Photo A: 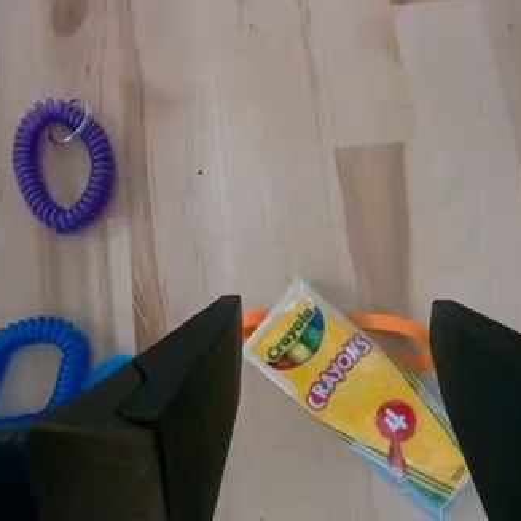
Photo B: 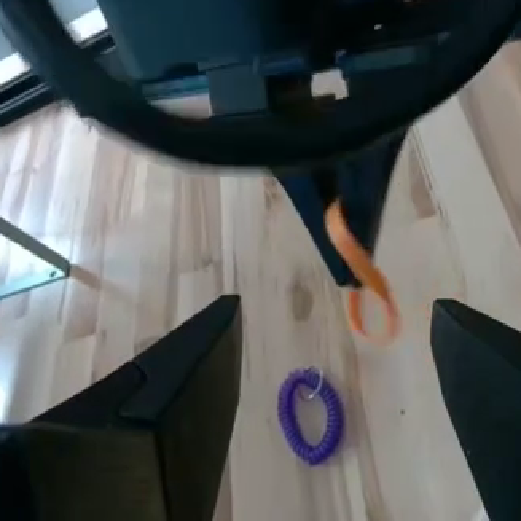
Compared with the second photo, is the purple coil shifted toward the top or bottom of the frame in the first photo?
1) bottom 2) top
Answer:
2
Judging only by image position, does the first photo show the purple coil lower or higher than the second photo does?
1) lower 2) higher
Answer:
2
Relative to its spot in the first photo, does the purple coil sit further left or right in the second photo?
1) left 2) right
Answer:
2
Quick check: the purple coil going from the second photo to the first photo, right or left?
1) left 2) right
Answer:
1
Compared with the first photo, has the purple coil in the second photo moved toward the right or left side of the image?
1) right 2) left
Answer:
1
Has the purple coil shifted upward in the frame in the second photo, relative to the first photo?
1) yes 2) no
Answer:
2
